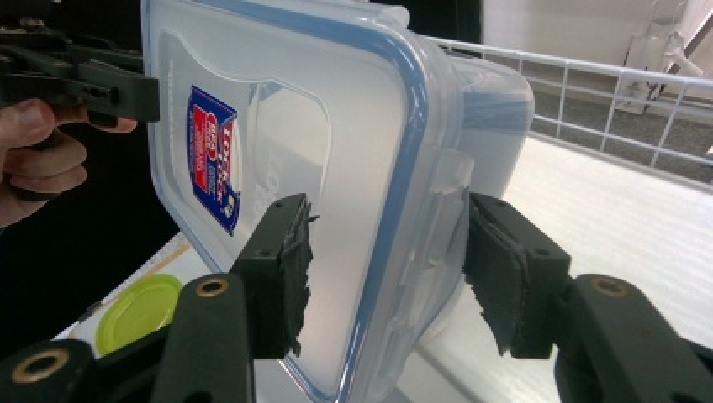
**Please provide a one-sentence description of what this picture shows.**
A translucent plastic container with a blue rim and a red and blue label is tilted between black gripper jaws, with a second black gripper and a hand at the left, a round green object below, and a white wire rack behind.

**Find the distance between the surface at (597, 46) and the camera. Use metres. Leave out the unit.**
1.418

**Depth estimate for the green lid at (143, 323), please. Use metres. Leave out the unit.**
0.415

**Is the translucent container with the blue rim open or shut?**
Shut

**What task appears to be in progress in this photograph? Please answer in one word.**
Grasping

